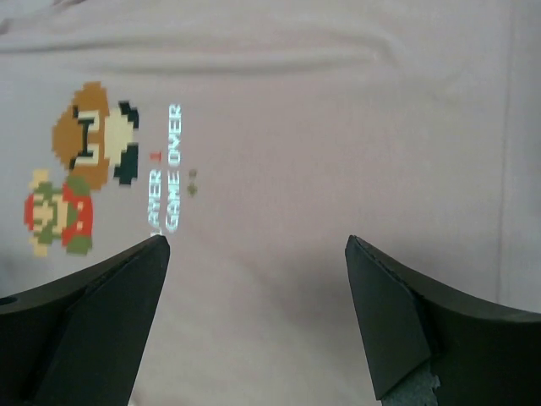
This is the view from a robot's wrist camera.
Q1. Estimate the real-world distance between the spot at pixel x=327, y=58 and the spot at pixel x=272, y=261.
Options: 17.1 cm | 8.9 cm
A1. 17.1 cm

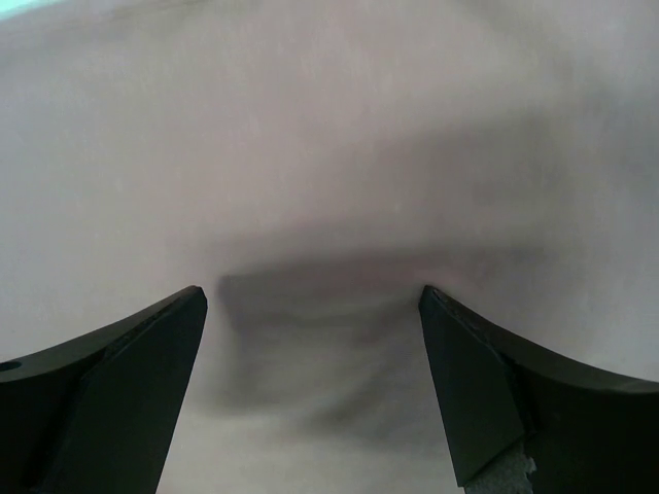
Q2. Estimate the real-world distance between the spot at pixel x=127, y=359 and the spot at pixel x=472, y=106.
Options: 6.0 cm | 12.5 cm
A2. 12.5 cm

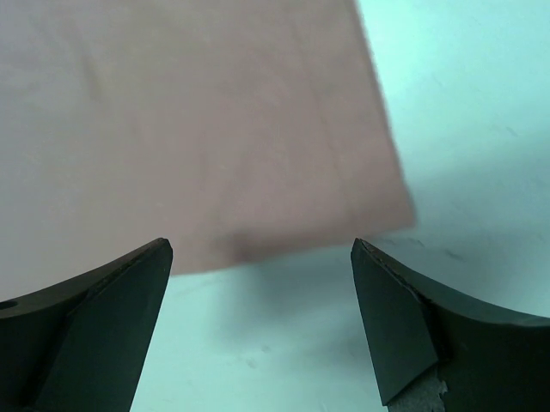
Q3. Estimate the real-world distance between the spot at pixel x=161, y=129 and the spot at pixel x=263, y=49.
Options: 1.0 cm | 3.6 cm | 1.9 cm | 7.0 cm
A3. 7.0 cm

